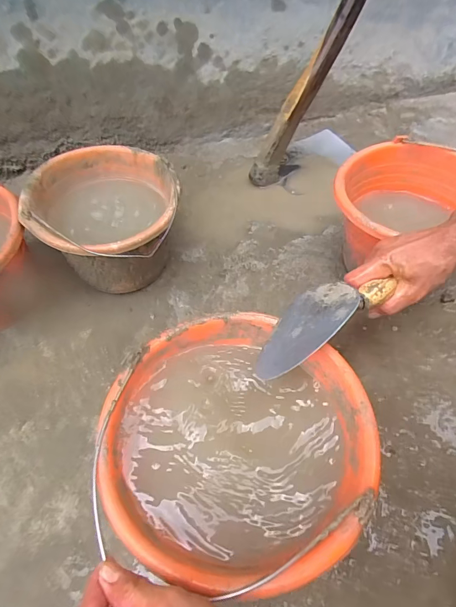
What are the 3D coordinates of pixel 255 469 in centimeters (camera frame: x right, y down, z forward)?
(2.6, 15.6, 33.9)

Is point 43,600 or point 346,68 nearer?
point 43,600

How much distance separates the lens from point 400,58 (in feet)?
3.16

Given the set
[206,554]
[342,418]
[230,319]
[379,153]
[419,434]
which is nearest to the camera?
[206,554]

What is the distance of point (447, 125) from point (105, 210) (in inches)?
37.32

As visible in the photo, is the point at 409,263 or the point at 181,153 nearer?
the point at 409,263

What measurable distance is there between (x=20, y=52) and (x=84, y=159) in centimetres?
25.0

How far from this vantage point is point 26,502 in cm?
45.2

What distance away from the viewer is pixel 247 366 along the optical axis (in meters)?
0.40

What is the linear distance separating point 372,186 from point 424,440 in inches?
16.46

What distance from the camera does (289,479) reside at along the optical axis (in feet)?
1.10

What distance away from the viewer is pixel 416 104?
1036 millimetres

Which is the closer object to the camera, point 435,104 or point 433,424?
point 433,424

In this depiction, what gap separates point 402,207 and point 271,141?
0.998 feet

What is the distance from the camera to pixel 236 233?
74.0 cm

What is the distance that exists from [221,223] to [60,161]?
31.7 cm

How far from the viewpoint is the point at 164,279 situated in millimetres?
680

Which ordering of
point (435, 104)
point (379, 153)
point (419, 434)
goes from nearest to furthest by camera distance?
point (419, 434) < point (379, 153) < point (435, 104)

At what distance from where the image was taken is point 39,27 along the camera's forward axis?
2.147 ft

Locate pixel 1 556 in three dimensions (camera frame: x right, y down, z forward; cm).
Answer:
(-26.2, 29.3, 41.8)

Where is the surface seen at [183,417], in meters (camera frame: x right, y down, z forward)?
(-0.044, 0.114, 0.359)

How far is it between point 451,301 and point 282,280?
0.928 ft

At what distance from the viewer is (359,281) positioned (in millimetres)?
428
